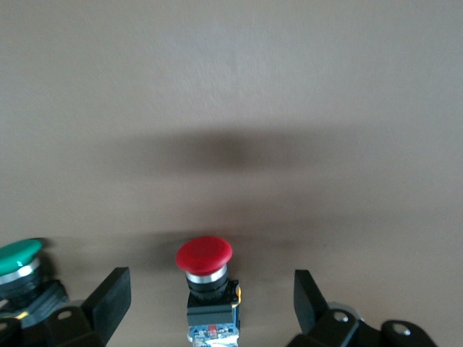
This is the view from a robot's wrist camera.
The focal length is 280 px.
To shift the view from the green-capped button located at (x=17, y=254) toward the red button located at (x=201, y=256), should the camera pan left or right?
right
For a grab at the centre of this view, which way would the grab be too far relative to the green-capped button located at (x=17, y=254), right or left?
right
